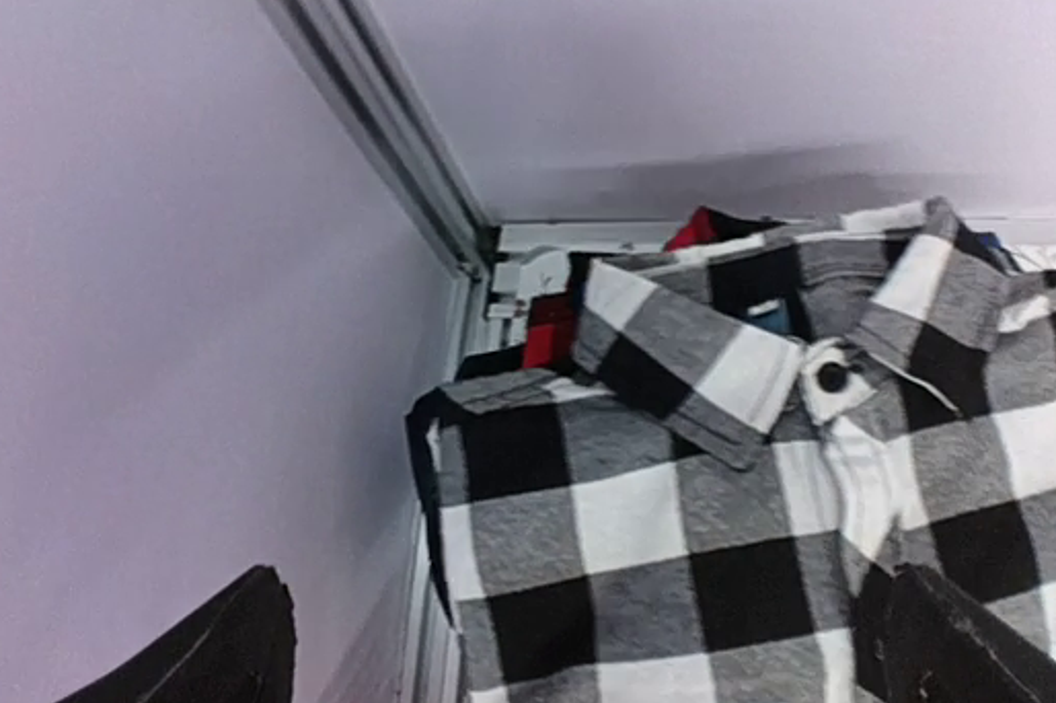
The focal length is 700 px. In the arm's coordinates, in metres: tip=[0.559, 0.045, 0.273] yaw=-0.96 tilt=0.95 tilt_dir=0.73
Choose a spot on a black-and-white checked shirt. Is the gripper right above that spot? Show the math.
Black-and-white checked shirt: pixel (683, 516)
Going straight down, the gripper lands at: (660, 609)
Gap right in the image ≈ 0.009 m
Gap up in the image ≈ 0.032 m
Image right, in the arm's axes = (cos(yaw), sin(yaw)) = (cos(-0.96), sin(-0.96)) = (0.574, -0.819)
Image up, in the arm's axes = (-sin(yaw), cos(yaw)) = (0.819, 0.574)
Move = gap right · image right + gap up · image up = 0.009 · (0.574, -0.819) + 0.032 · (0.819, 0.574) = (0.031, 0.011) m
Target = tip + move = (0.559, 0.045) + (0.031, 0.011) = (0.590, 0.056) m
Distance to move = √(0.031² + 0.011²) = 0.033 m
Lined up (within 0.02 m)? 0.033 ≥ 0.02, so no
